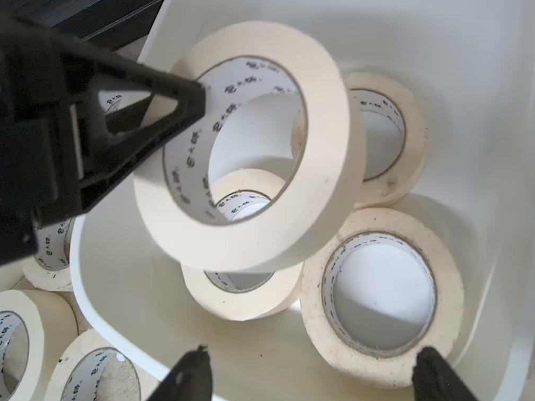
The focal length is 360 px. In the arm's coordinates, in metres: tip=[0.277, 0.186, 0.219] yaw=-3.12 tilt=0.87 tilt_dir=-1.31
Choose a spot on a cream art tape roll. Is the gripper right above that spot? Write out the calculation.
Cream art tape roll: pixel (374, 226)
Spot straight below the gripper: (378, 337)
Offset right in the picture: about 0.005 m
Offset up in the picture: about 0.074 m
Picture right, in the arm's axes = (cos(yaw), sin(yaw)) = (cos(-3.12), sin(-3.12)) = (-1.000, -0.022)
Picture up, in the arm's axes = (-sin(yaw), cos(yaw)) = (0.022, -1.000)
Move = offset right * picture right + offset up * picture up = 0.005 * (-1.000, -0.022) + 0.074 * (0.022, -1.000) = (-0.003, -0.074) m
New position = tip + move = (0.277, 0.186) + (-0.003, -0.074) = (0.274, 0.112) m
Distance to move = sqrt((-0.003)^2 + (-0.074)^2) = 0.074 m
Lined up (within 0.02 m)? 0.074 >= 0.02, so no
